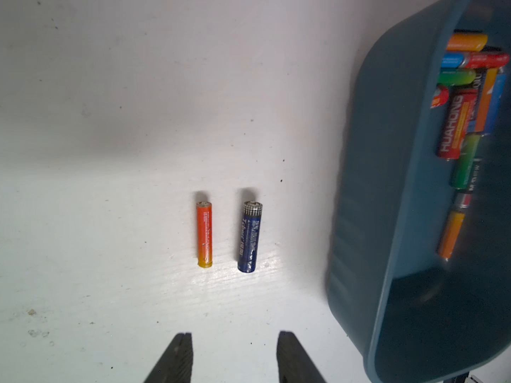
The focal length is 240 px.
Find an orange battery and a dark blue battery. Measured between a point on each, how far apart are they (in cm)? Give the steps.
Orange battery: pixel (205, 234), depth ≈ 15.8 cm
Dark blue battery: pixel (249, 237), depth ≈ 16.3 cm
Gap across the image ≈ 3.0 cm
Depth gap = 16.3 - 15.8 = 0.5 cm
Straight-line distance = √(gap across the image² + depth gap²) = √(3.0² + 0.5²) = 3.0 cm
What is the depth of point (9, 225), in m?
0.135
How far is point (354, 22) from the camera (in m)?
0.151
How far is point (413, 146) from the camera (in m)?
0.112
